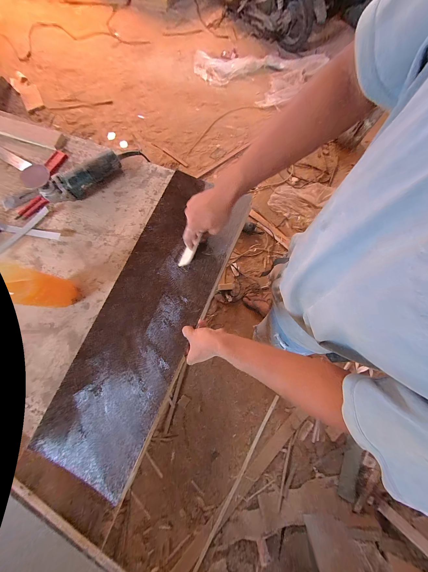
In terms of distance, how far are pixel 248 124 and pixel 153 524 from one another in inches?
116.21

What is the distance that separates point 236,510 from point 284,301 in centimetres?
142.7

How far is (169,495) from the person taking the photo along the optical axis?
120.7 centimetres

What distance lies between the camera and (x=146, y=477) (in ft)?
4.15

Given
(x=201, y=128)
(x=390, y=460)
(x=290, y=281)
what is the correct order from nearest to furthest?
(x=390, y=460) < (x=290, y=281) < (x=201, y=128)

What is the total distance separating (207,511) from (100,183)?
1.76 metres

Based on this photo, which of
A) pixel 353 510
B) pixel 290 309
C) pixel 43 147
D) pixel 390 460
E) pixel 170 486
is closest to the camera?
pixel 390 460

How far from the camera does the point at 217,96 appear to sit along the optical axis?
186.5cm

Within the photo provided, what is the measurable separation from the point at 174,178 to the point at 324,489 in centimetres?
166.1

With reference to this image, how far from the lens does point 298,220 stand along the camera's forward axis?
1437mm

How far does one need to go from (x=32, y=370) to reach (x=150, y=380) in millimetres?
352

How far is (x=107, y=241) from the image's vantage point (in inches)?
23.42

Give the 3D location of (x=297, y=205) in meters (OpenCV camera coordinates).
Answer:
(0.647, -0.624, 1.488)

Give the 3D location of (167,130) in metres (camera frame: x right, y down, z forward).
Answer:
(-0.407, -1.346, 1.663)

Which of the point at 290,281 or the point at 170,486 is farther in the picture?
the point at 170,486

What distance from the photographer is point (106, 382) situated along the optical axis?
18.07 inches

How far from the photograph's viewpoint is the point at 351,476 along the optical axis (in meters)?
1.07

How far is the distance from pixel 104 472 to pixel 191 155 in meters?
1.90

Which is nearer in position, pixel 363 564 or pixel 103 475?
pixel 103 475

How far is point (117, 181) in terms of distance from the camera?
2.077 ft

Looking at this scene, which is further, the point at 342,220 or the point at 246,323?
the point at 246,323

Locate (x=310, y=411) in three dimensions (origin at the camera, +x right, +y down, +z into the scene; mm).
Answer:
(145, 188, 288)

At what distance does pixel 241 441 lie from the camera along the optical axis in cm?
118.5
